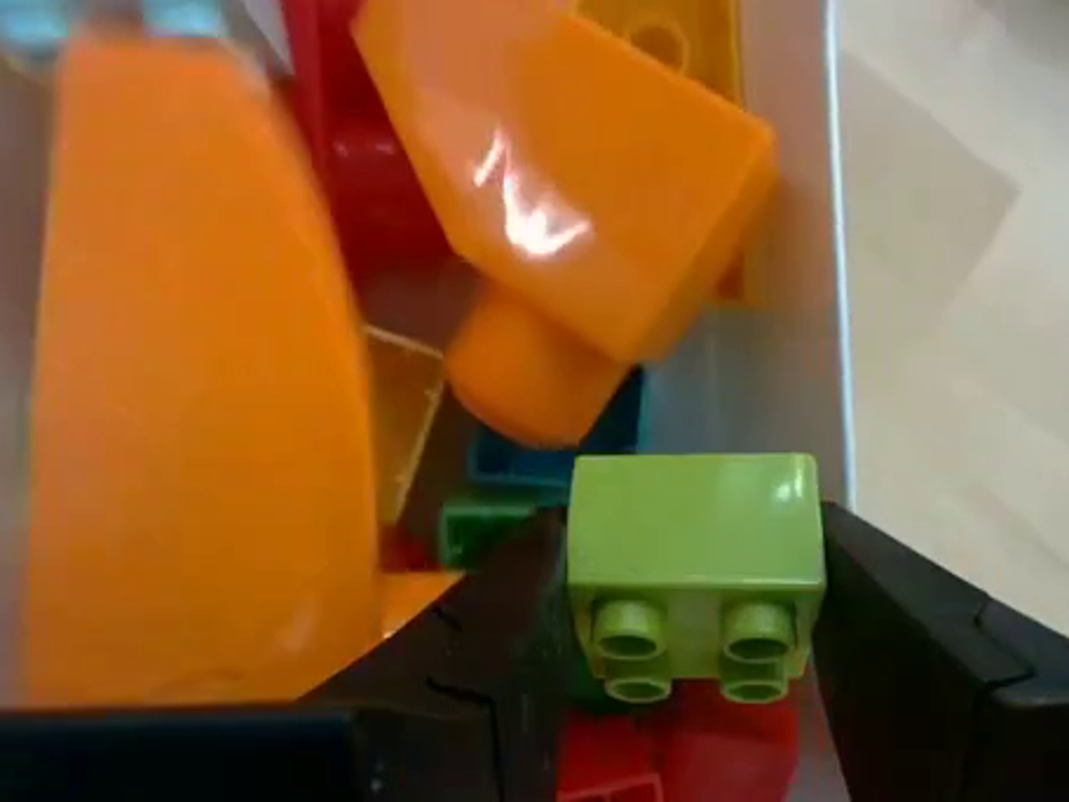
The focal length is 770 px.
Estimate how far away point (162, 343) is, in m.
0.092
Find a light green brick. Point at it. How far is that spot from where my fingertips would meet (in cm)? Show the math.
Where the fingertips would meet: at (700, 549), depth ≈ 10.9 cm
Light green brick: at (695, 571), depth ≈ 8.8 cm
Ahead = object depth - fingertip depth = 8.8 - 10.9 = -2.1 cm
Right of the fingertips ≈ -0.3 cm
Down from the fingertips ≈ -0.1 cm
Distance = sqrt(ahead^2 + right^2 + down^2) = sqrt((-2.1)^2 + (-0.3)^2 + (-0.1)^2) = 2.1 cm
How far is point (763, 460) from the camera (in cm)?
9.4
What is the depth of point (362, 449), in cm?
9.5
